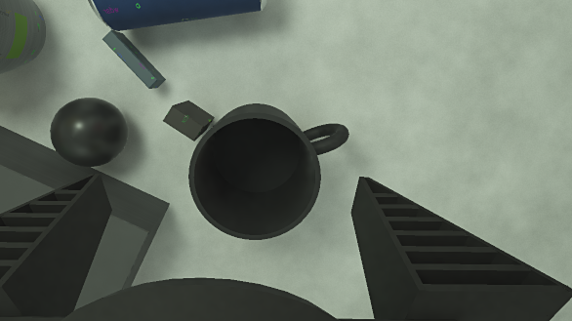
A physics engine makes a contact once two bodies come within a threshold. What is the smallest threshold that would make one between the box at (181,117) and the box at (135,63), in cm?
2.6
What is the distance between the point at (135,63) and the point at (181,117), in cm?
6.7
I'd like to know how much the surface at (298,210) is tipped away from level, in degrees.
89
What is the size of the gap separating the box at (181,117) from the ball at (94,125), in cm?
4.0
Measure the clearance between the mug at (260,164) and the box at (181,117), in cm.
0.4
